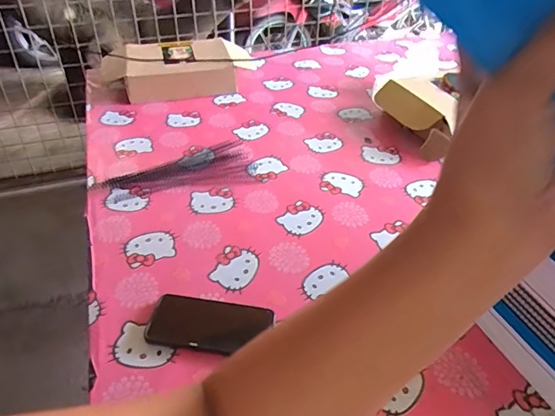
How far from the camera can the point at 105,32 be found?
211.2 cm

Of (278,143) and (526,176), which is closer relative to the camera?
(526,176)

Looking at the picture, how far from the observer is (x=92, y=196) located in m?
0.833

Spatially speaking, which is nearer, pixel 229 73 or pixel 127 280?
pixel 127 280

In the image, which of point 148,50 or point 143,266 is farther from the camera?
point 148,50

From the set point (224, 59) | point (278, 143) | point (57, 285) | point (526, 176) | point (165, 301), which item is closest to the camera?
point (526, 176)

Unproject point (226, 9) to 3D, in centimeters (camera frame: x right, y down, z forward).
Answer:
(-15.6, -60.9, 140.0)

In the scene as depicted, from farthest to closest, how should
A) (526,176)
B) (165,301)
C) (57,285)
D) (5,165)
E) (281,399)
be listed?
(57,285), (5,165), (165,301), (281,399), (526,176)

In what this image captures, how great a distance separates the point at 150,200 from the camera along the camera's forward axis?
2.753 ft

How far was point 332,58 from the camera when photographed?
1360 millimetres

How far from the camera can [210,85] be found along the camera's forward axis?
1.151m

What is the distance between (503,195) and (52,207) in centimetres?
154.4

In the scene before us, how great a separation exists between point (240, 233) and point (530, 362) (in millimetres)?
452

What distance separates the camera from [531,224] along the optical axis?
0.604ft

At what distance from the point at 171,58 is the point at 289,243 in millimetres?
671

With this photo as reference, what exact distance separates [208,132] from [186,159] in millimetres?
125

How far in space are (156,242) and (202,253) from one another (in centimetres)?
8.1

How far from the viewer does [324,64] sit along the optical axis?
1.339 metres

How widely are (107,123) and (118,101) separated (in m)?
0.115

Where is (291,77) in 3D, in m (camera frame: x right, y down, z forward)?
(0.040, -0.361, 1.262)

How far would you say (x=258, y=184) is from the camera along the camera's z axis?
0.881 meters

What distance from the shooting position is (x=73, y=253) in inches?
64.62

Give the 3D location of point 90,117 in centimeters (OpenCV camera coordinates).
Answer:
(-44.4, -21.5, 108.8)
